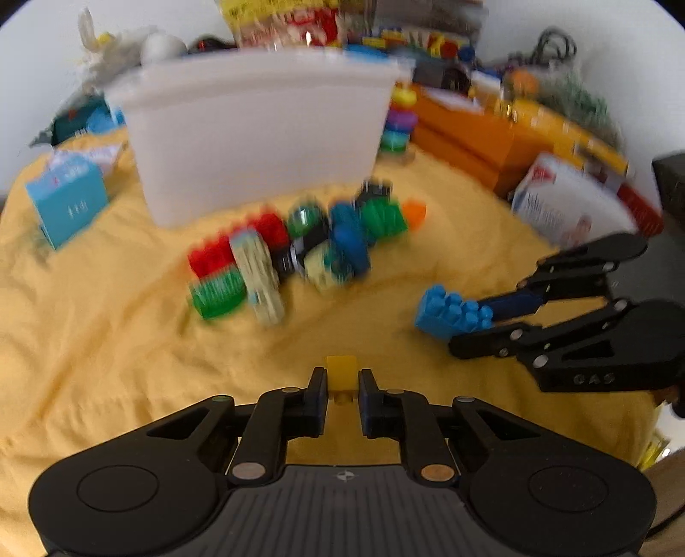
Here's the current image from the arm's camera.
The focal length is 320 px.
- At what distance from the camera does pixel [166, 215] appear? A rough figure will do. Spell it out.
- twenty-four centimetres
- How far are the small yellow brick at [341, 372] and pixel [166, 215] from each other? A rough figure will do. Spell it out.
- twenty-one centimetres
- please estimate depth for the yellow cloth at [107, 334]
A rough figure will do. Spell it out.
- seventeen centimetres
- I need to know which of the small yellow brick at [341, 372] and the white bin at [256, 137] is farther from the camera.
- the white bin
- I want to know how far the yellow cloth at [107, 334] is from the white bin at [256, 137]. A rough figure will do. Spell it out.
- nineteen centimetres
